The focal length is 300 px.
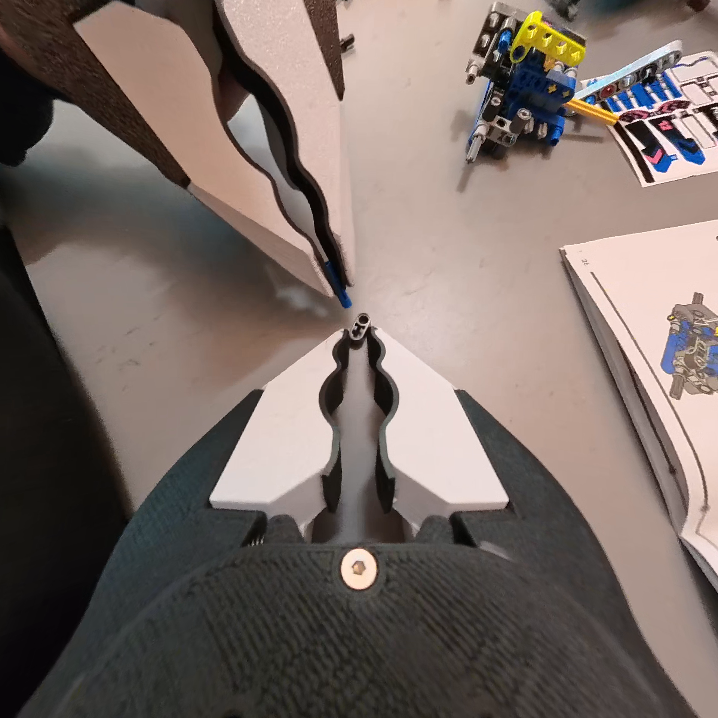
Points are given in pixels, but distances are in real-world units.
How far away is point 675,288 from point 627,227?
0.041 m

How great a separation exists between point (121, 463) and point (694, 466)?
24.7 cm

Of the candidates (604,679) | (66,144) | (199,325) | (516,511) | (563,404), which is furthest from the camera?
(66,144)

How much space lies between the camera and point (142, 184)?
19.7 cm

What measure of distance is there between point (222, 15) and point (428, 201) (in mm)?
118

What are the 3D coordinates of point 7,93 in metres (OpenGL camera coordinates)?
(-0.161, 0.122, -0.138)

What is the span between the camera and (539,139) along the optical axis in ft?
0.557

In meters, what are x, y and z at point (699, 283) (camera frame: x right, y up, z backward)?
(0.160, 0.035, -0.142)

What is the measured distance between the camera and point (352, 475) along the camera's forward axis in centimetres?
13.8

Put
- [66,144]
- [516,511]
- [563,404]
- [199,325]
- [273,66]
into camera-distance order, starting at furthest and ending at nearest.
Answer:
[66,144] > [199,325] > [563,404] > [273,66] > [516,511]

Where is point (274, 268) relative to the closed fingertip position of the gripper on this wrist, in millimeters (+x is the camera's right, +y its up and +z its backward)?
(-48, 37, -19)

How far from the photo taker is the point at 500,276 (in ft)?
0.518

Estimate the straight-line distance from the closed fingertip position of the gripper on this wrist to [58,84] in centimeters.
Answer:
12.3

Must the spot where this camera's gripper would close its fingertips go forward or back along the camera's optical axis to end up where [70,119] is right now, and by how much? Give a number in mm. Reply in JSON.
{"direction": "forward", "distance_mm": 66}

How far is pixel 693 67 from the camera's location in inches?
7.20

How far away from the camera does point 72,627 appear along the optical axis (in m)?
0.105

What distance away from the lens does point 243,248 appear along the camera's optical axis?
17.7cm

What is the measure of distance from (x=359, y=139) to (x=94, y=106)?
0.483 ft

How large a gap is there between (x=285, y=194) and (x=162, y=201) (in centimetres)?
8.0

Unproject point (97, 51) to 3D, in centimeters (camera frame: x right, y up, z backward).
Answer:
(-7.1, 8.3, -8.1)

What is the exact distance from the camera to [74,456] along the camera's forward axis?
135 millimetres

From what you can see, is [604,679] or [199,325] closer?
[604,679]

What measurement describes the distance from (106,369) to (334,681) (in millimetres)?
186

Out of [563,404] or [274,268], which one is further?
[274,268]

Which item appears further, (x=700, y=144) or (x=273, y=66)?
(x=700, y=144)

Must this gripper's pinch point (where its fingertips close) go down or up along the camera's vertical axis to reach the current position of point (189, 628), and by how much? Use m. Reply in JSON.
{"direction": "down", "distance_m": 0.053}

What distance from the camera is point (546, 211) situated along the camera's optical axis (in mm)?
166
